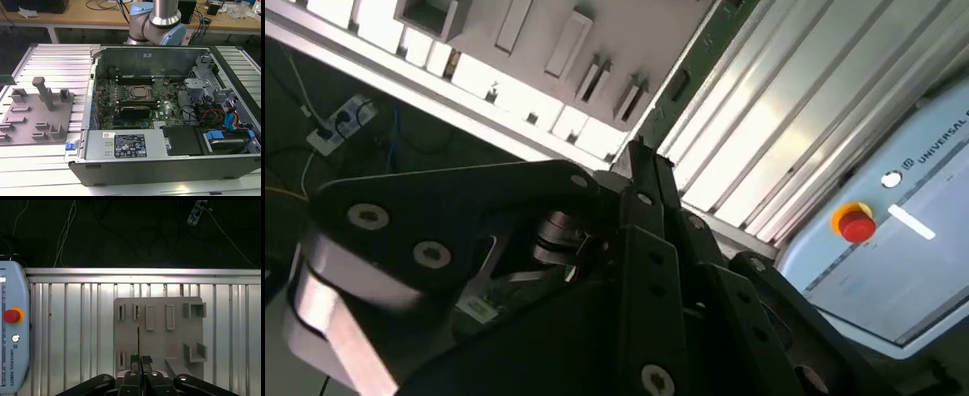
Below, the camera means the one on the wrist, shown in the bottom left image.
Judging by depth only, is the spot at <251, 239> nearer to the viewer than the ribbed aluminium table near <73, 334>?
No.

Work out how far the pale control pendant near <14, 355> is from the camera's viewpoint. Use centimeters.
35 centimeters.

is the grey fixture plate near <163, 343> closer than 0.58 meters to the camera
Yes.

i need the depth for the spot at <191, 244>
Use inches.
48 inches.

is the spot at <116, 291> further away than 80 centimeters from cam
No.

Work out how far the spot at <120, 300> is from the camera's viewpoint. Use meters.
0.38 meters.

